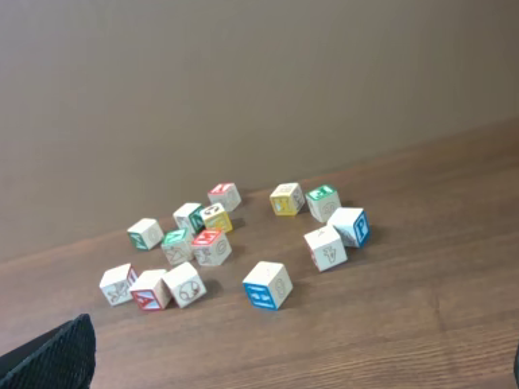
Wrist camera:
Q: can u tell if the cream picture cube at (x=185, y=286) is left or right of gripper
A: Left.
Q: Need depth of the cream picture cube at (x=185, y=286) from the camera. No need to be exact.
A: 44 cm.
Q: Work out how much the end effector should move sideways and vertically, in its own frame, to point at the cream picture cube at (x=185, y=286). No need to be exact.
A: Left 12 cm, down 20 cm.
